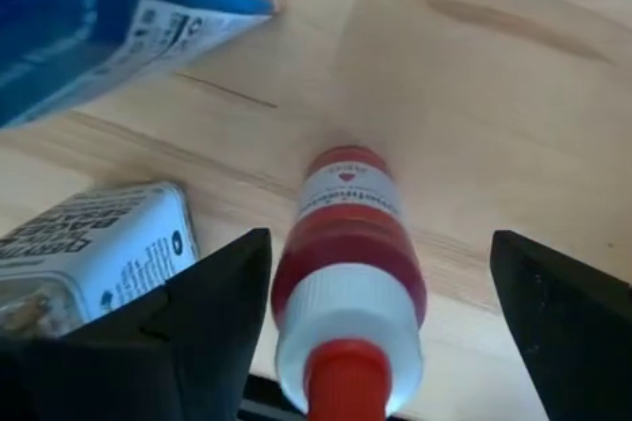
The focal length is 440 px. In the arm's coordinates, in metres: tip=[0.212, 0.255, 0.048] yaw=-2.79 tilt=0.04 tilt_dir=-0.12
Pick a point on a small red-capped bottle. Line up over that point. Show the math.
Small red-capped bottle: at (348, 290)
Where the gripper would land: (386, 249)
Error right in the picture ≈ -0.009 m
Error up in the picture ≈ 0.007 m (as if seen from straight overhead; perspective puts the point's pixel below the landing spot)
Picture right, in the arm's axes = (cos(yaw), sin(yaw)) = (cos(-2.79), sin(-2.79)) = (-0.939, -0.344)
Picture up, in the arm's axes = (-sin(yaw), cos(yaw)) = (0.344, -0.939)
Move = error right × picture right + error up × picture up = -0.009 × (-0.939, -0.344) + 0.007 × (0.344, -0.939) = (0.011, -0.003) m
Target = tip + move = (0.212, 0.255) + (0.011, -0.003) = (0.223, 0.252) m
Distance to move = √(0.011² + (-0.003)²) = 0.011 m
Lined up to begin with (within 0.02 m)? 0.011 < 0.02, so yes
